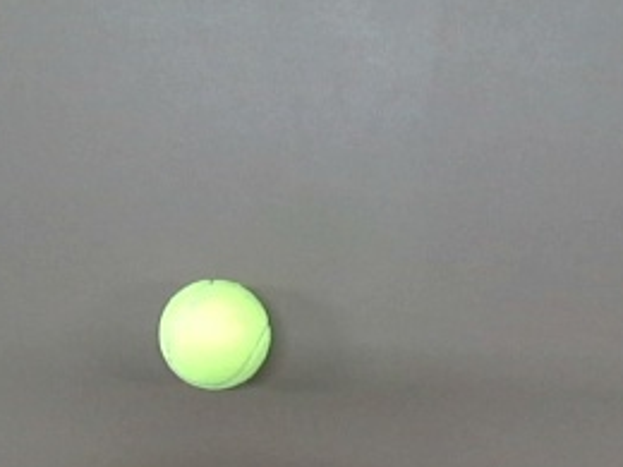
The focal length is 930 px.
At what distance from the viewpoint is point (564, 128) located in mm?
563

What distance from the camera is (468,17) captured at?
1.840ft

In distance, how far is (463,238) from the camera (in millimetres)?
570

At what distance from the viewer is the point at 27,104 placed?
22.68 inches

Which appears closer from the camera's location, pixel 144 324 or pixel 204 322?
pixel 204 322

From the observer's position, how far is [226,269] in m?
0.578

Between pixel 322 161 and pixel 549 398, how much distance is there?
0.671 feet

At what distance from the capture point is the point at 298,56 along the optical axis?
56.7cm

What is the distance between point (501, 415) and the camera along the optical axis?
1.889 ft

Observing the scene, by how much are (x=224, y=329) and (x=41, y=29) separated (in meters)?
0.215

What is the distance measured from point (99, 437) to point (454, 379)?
8.99 inches

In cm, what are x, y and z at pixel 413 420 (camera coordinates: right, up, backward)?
(6.4, -11.8, -57.9)

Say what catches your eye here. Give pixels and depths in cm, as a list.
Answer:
- ball [216, 336]: 53.2 cm

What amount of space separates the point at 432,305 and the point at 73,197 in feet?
0.762

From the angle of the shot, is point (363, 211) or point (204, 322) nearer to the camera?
point (204, 322)

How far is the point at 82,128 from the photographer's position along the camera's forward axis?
57.6cm

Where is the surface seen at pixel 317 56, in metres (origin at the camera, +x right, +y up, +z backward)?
(0.004, 0.106, -0.566)
